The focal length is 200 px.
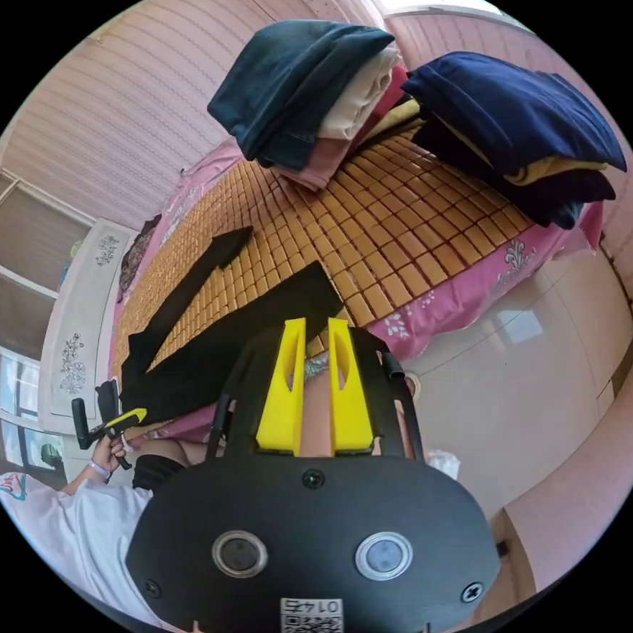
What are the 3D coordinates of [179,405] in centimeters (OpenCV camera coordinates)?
(-27.8, 17.9, 32.6)

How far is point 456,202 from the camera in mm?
191

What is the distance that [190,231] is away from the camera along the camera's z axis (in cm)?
58.0

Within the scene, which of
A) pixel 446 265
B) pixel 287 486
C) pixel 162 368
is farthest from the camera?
pixel 162 368

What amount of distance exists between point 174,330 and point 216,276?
0.191 m

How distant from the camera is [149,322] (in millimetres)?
488

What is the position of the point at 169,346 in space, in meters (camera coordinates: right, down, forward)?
(-0.364, 0.073, 0.416)

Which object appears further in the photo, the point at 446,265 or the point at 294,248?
the point at 294,248

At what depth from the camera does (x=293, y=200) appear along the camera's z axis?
0.336 meters

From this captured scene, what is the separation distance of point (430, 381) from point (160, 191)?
2323 mm

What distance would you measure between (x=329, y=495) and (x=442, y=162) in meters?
0.375

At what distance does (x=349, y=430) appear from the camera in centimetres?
6.0

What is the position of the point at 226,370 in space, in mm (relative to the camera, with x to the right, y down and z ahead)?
(-139, 83, 286)

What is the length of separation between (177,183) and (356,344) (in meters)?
2.070

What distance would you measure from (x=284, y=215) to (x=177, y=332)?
0.360 metres

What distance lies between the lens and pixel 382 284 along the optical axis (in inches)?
8.40

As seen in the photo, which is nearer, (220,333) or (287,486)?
(287,486)

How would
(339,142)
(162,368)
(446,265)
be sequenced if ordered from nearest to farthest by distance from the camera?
(446,265)
(339,142)
(162,368)

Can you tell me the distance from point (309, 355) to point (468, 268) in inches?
8.10

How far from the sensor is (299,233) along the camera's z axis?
300 mm

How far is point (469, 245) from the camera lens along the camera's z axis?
0.175m

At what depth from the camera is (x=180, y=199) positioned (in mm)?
928

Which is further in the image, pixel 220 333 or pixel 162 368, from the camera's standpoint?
pixel 162 368
